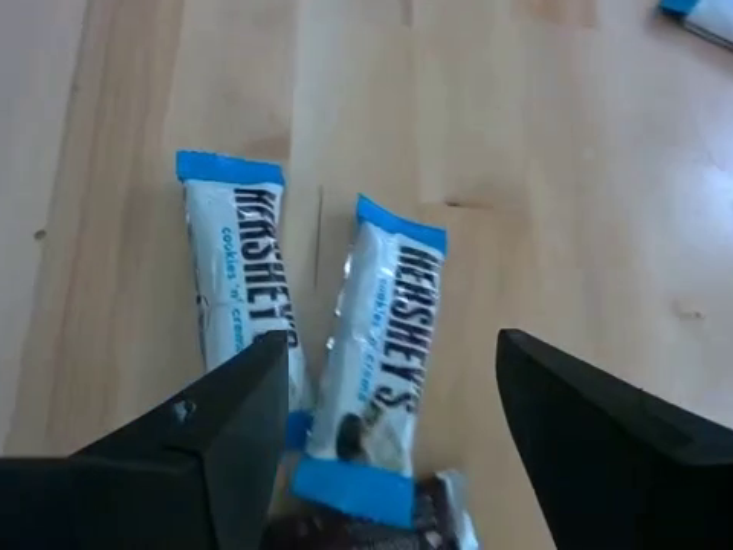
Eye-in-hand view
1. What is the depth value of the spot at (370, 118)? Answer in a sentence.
Seen from the camera, the spot at (370, 118) lies at a depth of 7.2 in.
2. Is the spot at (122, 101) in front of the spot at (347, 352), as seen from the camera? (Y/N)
N
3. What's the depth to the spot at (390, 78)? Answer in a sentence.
The z-distance from the camera to the spot at (390, 78) is 7.5 in.
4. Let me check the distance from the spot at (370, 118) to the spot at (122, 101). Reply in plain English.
Straight-line distance, the spot at (370, 118) to the spot at (122, 101): 3.4 in.
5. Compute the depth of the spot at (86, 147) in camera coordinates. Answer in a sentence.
Seen from the camera, the spot at (86, 147) lies at a depth of 6.4 in.
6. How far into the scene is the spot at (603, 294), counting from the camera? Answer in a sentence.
The estimated depth of the spot at (603, 294) from the camera is 7.0 in.
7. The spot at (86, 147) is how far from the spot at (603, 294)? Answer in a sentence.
In the real scene, the spot at (603, 294) and the spot at (86, 147) are separated by 7.2 in, point to point.
